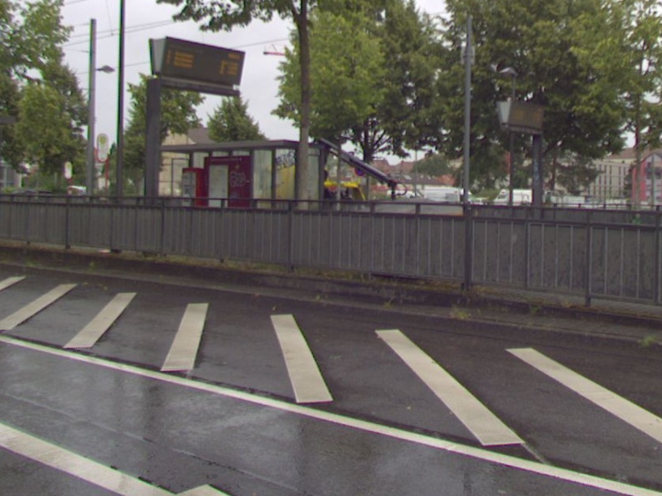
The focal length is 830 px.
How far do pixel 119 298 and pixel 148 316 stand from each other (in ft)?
5.42

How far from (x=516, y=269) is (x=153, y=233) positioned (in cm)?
649

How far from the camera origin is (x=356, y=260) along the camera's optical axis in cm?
1026

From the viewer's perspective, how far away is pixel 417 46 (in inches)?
1592

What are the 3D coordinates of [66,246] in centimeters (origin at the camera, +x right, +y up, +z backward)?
(-459, 5, -1490)

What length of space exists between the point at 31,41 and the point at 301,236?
994 cm

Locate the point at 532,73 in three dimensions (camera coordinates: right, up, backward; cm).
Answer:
(822, 685, -3299)

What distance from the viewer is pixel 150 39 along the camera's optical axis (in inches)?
535

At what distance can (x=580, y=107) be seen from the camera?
102 ft

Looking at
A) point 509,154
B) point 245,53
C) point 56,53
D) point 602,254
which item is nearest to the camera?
point 602,254

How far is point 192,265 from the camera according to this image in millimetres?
12442

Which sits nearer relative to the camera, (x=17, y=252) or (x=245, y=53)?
(x=245, y=53)

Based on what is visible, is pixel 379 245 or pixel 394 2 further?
pixel 394 2

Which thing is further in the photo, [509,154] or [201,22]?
[509,154]

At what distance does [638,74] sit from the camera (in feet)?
64.6

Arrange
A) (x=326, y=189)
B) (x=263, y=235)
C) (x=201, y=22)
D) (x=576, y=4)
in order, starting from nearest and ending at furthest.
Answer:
(x=263, y=235)
(x=201, y=22)
(x=326, y=189)
(x=576, y=4)

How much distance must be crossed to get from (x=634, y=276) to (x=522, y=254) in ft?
4.02

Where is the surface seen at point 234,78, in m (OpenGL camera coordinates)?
(-1.68, 2.88, -14.47)

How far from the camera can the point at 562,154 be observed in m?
37.7

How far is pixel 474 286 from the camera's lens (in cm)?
907

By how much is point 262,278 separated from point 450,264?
2924 mm

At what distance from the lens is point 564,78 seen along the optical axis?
3166 cm

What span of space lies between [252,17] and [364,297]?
4806 millimetres
